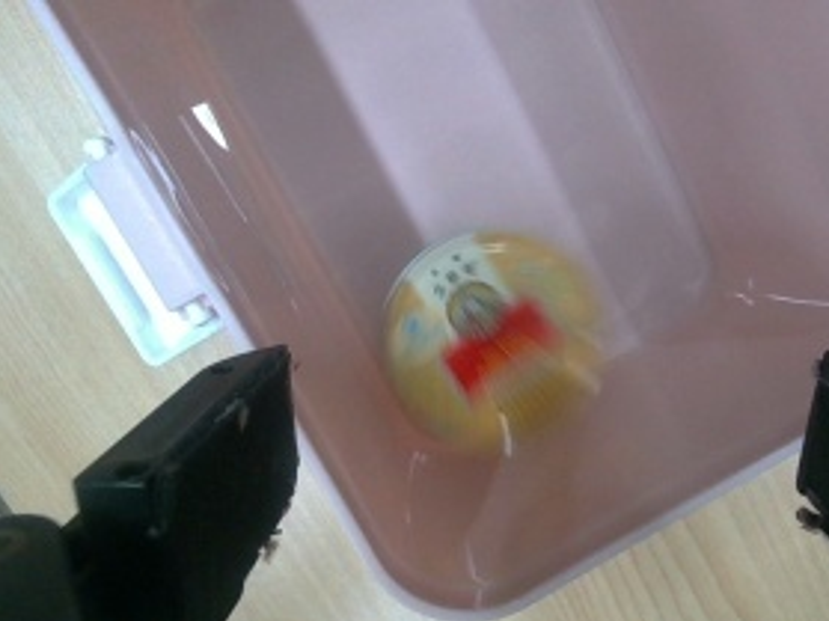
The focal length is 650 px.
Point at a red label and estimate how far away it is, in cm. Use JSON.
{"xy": [476, 358], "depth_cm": 23.8}
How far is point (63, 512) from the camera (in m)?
0.258
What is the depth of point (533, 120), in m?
0.253
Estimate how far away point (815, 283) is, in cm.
20.3
